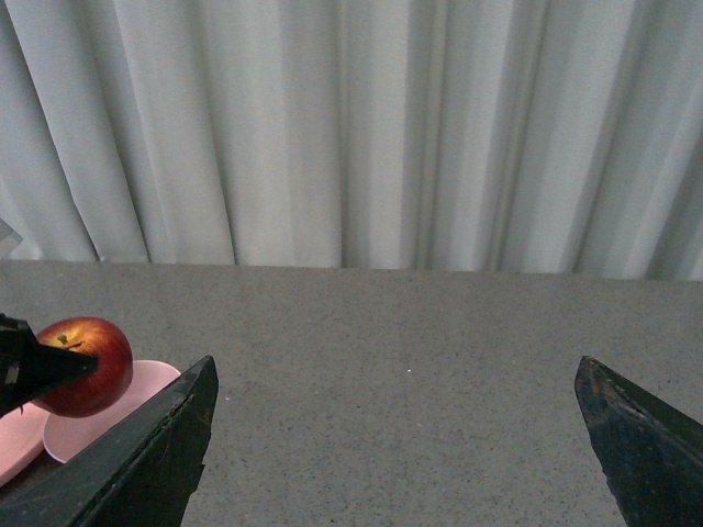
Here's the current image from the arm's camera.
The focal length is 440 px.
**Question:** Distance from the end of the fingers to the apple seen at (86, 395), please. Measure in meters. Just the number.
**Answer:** 0.316

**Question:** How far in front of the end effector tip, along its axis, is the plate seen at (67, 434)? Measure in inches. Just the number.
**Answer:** 7.5

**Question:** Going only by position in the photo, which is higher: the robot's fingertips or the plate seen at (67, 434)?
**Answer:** the robot's fingertips

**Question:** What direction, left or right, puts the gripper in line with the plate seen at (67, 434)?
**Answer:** left

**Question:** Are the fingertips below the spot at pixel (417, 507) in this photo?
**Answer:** no

